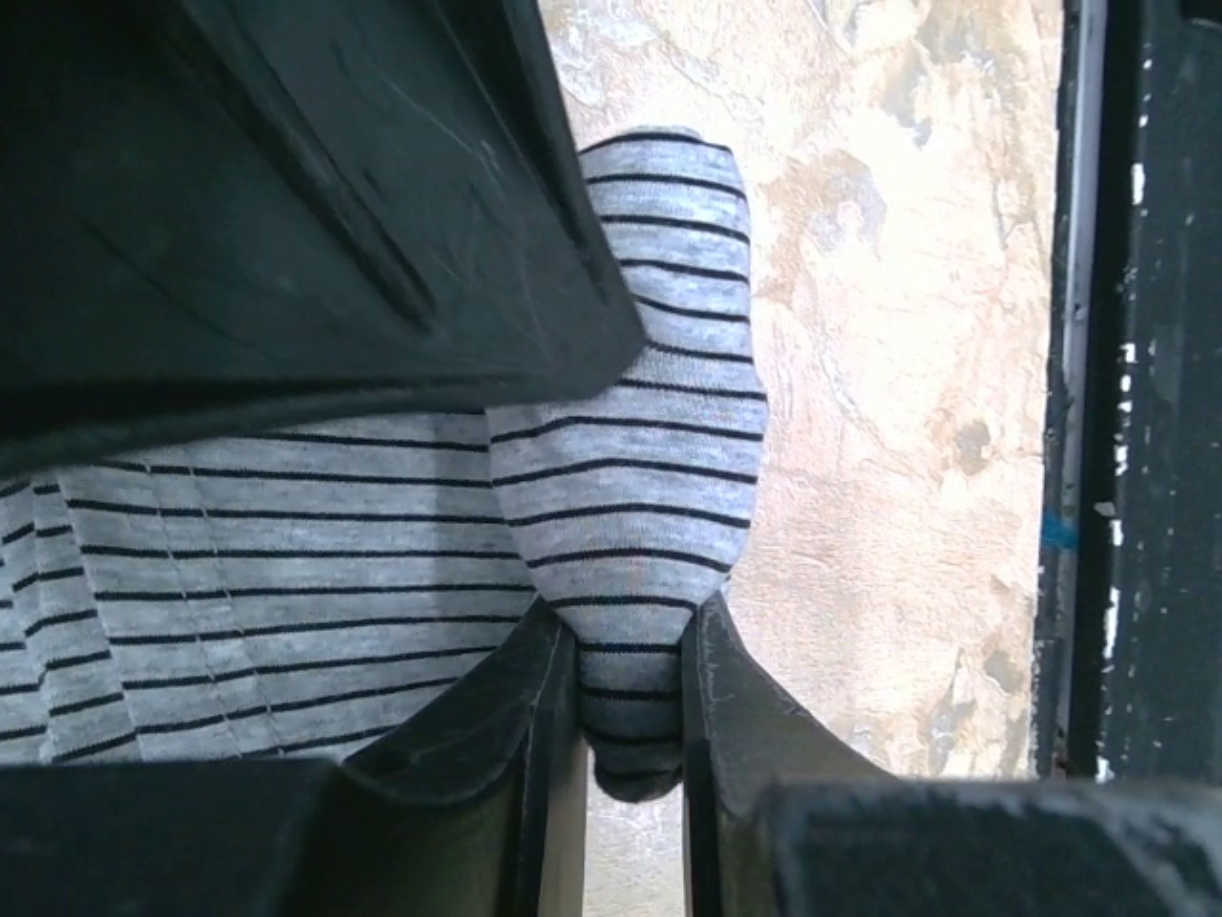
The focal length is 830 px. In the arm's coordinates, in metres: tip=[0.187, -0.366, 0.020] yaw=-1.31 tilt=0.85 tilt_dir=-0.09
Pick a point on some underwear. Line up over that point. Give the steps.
Underwear: at (627, 442)
Going straight down, the gripper lands at: (609, 578)
Gap right in the image ≈ -0.012 m, ignoring height (the point only appears right of the landing spot because of the viewpoint)
Gap up in the image ≈ 0.029 m
Image right, in the arm's axes = (cos(yaw), sin(yaw)) = (cos(-1.31), sin(-1.31)) = (0.258, -0.966)
Image up, in the arm's axes = (-sin(yaw), cos(yaw)) = (0.966, 0.258)
Move = gap right · image right + gap up · image up = -0.012 · (0.258, -0.966) + 0.029 · (0.966, 0.258) = (0.025, 0.019) m
New position = tip + move = (0.187, -0.366) + (0.025, 0.019) = (0.212, -0.347) m
Length of the move = √(0.025² + 0.019²) = 0.031 m
Lined up before moving (within 0.02 m)? 0.031 ≥ 0.02, so no
